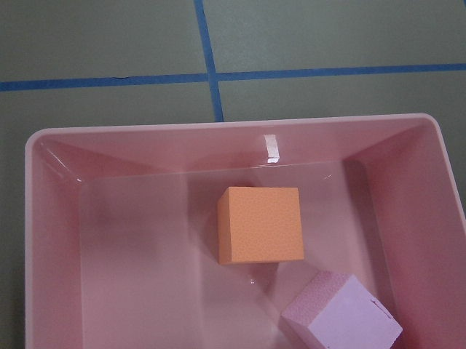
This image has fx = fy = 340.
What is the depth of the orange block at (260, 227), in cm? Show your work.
Physical span ≈ 6.1 cm
Opposite edges: (259, 187), (261, 262)
Apparent span = √((261 - 259)² + (262 - 187)²) = 75 px
Distance = focal length × physical span / apparent span = 340 × 6.1 / 75 = 27.7 cm
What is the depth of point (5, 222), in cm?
30.2
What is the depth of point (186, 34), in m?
0.383
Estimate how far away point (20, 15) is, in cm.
35.1
